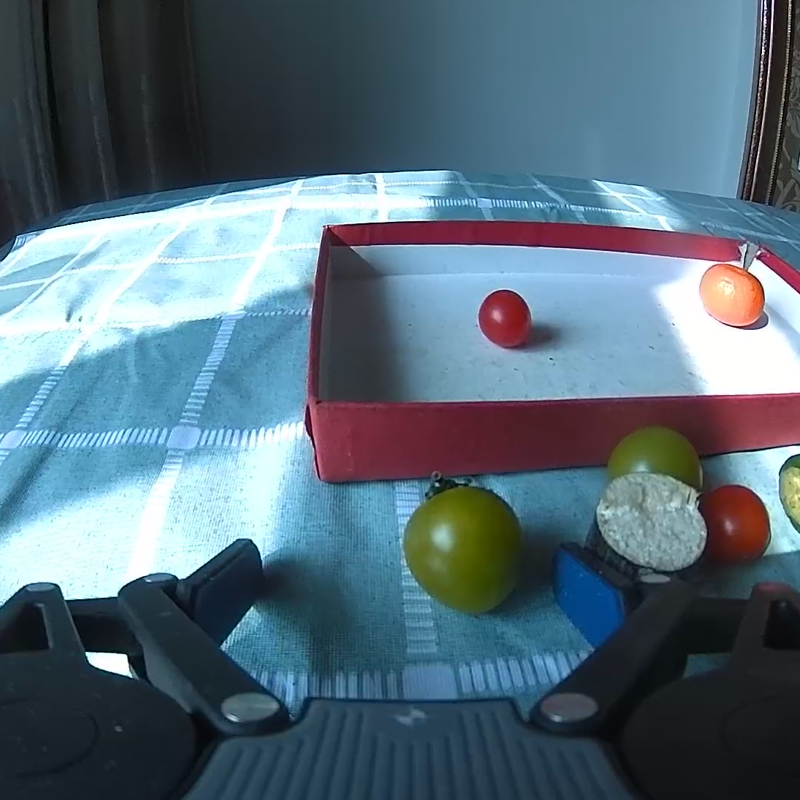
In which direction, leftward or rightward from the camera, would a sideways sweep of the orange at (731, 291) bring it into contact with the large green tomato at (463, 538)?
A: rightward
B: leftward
B
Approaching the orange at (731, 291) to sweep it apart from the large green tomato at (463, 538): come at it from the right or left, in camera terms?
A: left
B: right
A
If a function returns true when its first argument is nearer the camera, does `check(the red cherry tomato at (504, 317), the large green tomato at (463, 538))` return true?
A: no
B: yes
A
